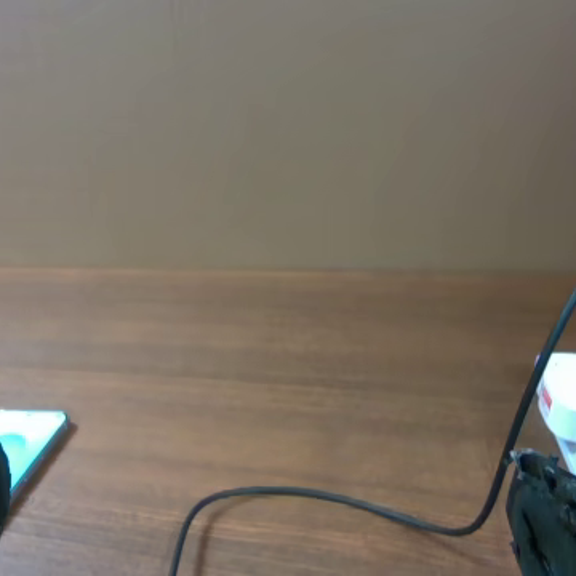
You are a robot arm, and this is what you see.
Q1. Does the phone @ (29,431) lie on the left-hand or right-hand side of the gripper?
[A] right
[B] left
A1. [B]

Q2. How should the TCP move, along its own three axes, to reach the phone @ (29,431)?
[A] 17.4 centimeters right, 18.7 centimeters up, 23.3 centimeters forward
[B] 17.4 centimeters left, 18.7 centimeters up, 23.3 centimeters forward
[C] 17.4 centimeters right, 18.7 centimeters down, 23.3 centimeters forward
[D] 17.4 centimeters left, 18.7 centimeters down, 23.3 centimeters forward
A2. [D]

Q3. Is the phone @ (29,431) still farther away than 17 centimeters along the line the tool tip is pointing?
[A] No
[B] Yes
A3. [B]

